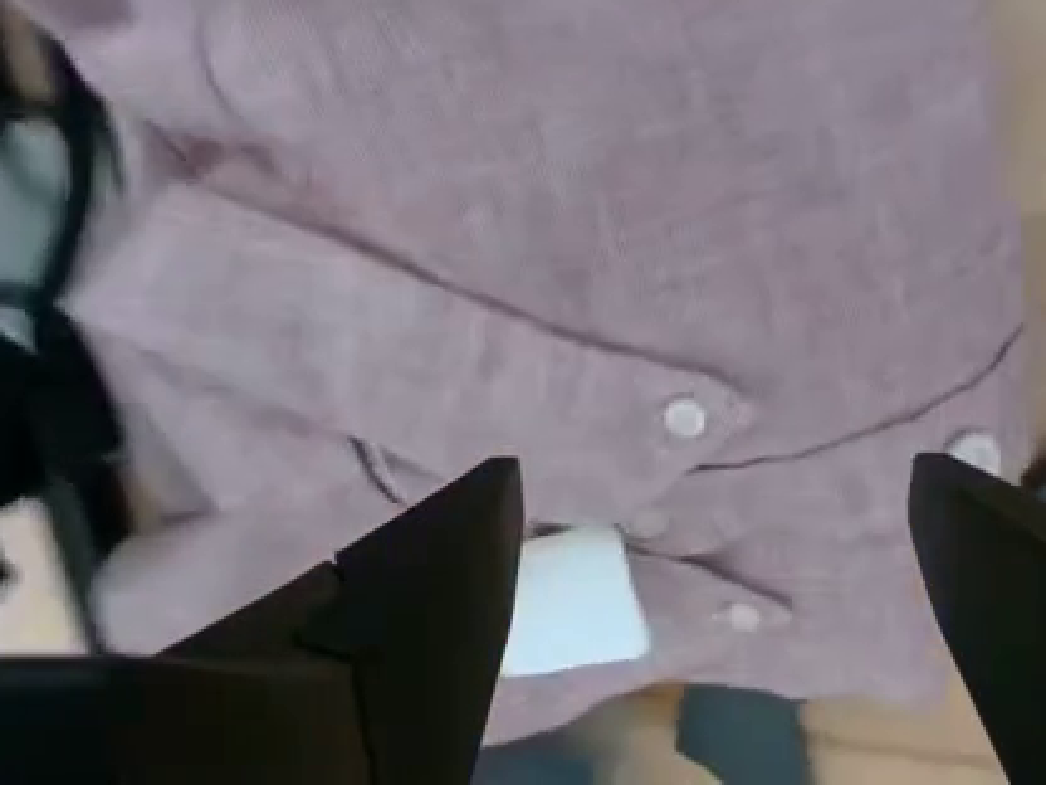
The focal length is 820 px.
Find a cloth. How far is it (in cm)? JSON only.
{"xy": [574, 220], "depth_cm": 15.6}
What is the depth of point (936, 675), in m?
0.234
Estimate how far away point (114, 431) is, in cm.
24.1
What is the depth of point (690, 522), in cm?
20.8
